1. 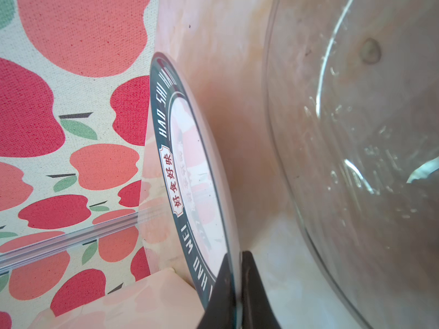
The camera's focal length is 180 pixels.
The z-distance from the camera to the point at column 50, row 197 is 488 mm.
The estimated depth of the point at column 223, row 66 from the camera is 131 mm.
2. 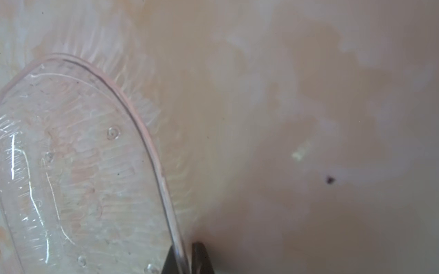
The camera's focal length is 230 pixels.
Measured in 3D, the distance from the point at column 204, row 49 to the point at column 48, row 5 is 103 mm.
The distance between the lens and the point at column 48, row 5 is 113 mm.
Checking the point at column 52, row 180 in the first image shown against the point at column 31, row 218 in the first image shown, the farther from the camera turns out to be the point at column 31, row 218 in the first image shown.
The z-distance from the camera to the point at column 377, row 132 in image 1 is 61 mm.
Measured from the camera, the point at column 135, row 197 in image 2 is 106 mm away.
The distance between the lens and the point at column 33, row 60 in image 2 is 127 mm.
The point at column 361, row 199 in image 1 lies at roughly 69 mm from the camera.
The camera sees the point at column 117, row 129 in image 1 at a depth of 399 mm.
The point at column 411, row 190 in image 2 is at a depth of 64 mm.
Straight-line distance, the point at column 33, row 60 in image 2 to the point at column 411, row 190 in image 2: 183 mm.
